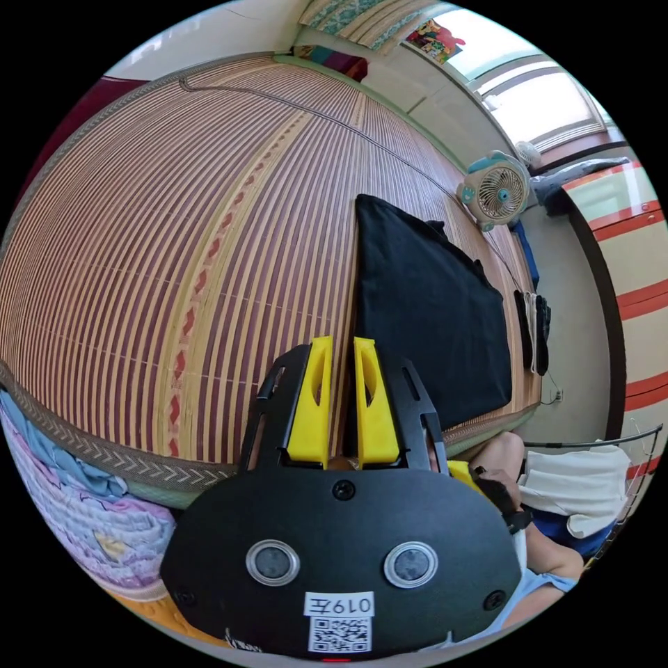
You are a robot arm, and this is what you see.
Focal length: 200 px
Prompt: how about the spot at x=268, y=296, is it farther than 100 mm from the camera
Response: Yes.

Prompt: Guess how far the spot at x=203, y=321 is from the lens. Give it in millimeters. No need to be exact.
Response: 178

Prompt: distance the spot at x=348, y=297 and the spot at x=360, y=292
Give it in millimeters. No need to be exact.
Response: 18

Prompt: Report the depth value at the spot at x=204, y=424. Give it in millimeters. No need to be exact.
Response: 162

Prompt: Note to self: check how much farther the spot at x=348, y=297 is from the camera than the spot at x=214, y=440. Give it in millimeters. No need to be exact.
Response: 111

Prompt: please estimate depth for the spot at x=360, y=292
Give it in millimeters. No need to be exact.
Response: 266

